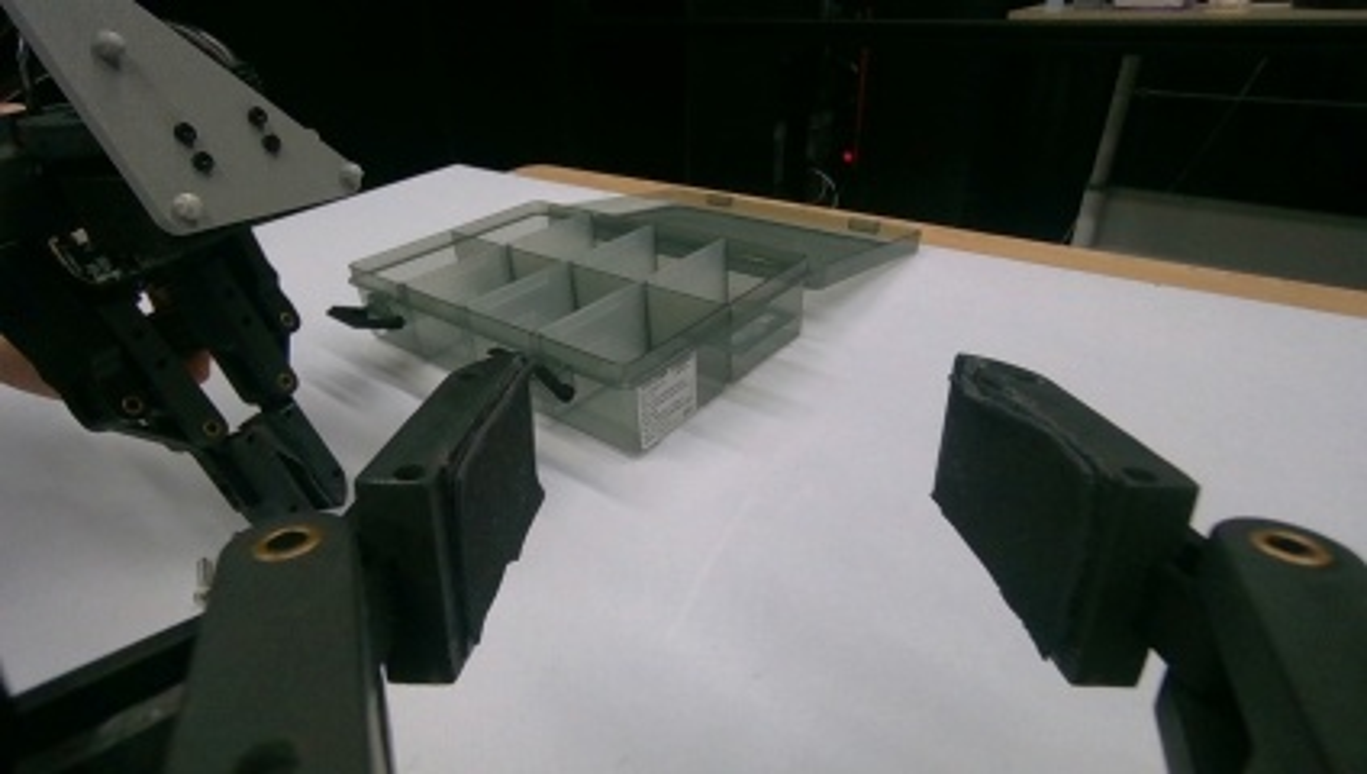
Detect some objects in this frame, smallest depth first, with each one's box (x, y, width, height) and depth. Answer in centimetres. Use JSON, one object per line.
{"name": "small metal screw", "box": [90, 29, 36, 39], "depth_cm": 15.5}
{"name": "small metal screw", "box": [171, 194, 32, 32], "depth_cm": 16.7}
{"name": "clear plastic compartment box", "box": [351, 200, 568, 255], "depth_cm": 31.8}

